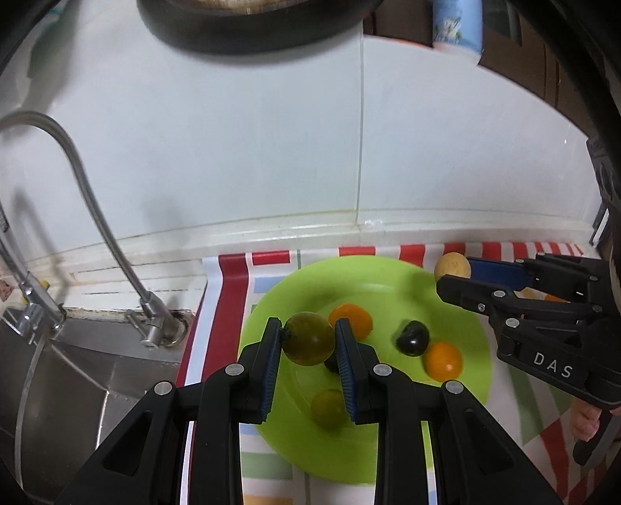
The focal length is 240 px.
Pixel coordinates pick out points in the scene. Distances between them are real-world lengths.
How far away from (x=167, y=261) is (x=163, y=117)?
171 millimetres

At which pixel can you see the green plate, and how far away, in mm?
(389, 280), 238 mm

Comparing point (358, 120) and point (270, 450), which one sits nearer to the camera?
point (270, 450)

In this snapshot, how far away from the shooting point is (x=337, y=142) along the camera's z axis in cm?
21.0

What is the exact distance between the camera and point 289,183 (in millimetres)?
233

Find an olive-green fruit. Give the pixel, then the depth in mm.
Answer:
(308, 339), 109 mm

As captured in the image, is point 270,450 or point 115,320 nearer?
point 270,450

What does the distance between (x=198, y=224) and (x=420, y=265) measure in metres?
0.27

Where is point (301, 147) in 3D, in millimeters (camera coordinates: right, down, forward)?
(-9, -98, 211)

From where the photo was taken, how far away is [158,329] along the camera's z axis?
19.2 cm

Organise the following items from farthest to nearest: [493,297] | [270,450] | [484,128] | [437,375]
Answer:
[484,128] → [437,375] → [270,450] → [493,297]

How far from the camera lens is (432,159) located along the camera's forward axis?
0.22 meters

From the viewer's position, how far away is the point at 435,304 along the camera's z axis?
0.21 metres

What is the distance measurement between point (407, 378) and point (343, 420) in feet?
0.31

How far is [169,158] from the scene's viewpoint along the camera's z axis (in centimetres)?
20.0

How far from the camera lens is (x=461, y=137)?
20.3cm

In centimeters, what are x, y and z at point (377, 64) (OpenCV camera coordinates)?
(5.9, -16.7, 16.0)

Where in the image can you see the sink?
(76, 374)

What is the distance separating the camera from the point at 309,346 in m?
0.11

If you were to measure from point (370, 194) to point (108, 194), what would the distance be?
1.017 ft
